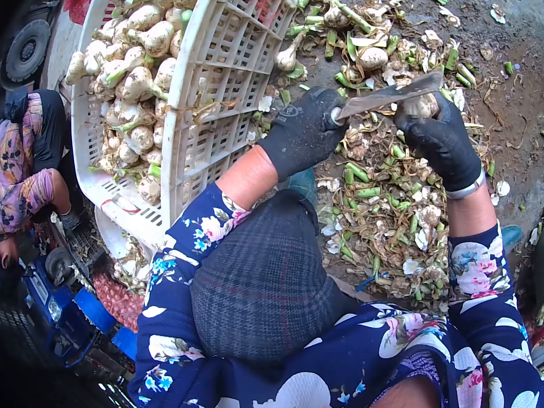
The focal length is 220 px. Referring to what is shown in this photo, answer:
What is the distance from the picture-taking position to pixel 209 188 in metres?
0.262

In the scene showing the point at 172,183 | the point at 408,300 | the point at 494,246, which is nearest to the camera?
the point at 494,246

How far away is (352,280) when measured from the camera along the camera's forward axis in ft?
2.029

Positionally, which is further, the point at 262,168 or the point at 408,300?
the point at 408,300

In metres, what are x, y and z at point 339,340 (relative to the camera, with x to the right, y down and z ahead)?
(0.048, 0.107, 0.142)

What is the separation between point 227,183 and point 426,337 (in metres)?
0.260

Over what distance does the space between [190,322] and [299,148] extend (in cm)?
20.7

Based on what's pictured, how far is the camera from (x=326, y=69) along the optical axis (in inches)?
14.98

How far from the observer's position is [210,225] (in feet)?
0.819

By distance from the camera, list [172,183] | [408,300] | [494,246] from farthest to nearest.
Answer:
[408,300], [172,183], [494,246]

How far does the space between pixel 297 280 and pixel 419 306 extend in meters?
0.664

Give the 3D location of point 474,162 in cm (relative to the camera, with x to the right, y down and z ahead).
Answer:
(21.5, -4.7, 16.0)

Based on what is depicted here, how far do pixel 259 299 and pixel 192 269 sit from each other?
0.105 metres

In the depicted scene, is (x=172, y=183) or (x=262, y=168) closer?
(x=262, y=168)

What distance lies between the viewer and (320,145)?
0.239m

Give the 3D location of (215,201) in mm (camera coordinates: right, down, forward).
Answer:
(-66, -3, 252)

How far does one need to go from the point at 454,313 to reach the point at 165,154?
0.425 metres

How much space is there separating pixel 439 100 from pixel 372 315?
25.0 centimetres

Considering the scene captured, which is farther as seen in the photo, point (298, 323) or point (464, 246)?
point (464, 246)

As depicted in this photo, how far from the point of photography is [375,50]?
0.953ft

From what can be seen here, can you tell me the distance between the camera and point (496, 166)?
0.314m

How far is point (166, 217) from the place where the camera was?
0.943 feet

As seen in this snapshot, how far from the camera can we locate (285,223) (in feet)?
0.926
